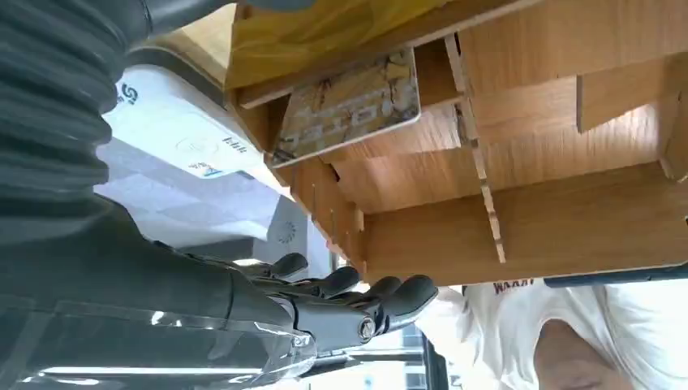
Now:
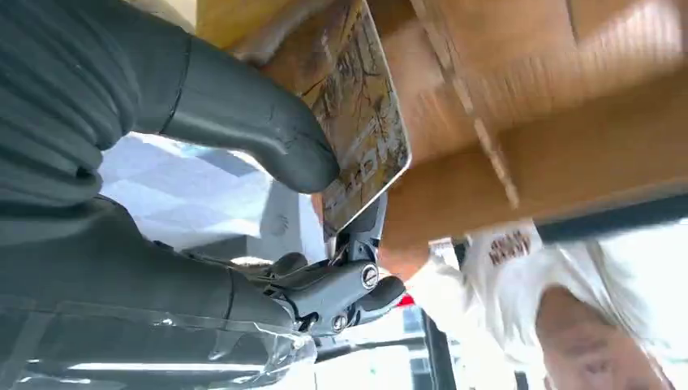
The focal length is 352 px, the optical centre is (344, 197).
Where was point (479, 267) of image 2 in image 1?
[482, 294]
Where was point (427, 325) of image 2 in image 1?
[426, 344]
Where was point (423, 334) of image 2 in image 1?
[421, 351]
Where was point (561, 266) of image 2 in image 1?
[565, 302]
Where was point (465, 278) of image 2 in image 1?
[466, 304]
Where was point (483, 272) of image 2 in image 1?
[486, 300]
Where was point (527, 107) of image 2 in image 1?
[526, 175]
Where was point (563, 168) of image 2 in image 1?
[557, 235]
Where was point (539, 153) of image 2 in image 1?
[536, 218]
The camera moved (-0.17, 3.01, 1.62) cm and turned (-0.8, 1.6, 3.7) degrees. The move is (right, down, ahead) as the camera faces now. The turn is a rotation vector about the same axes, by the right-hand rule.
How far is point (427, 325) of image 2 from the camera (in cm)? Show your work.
Match in image 1: (426, 344)
Lens distortion: small
Corrected for the turn = (426, 344) rotated by (0.8, -1.6, -3.7) degrees = (424, 332)
Parallax in y = 332 − 325 = 7 px, too small to triangulate
Depth ≈ 326.8 cm
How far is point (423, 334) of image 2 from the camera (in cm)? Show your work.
Match in image 1: (421, 351)
Lens distortion: small
Corrected for the turn = (421, 351) rotated by (0.8, -1.6, -3.7) degrees = (420, 339)
Parallax in y = 339 − 334 = 5 px, too small to triangulate
Depth ≈ 339.2 cm
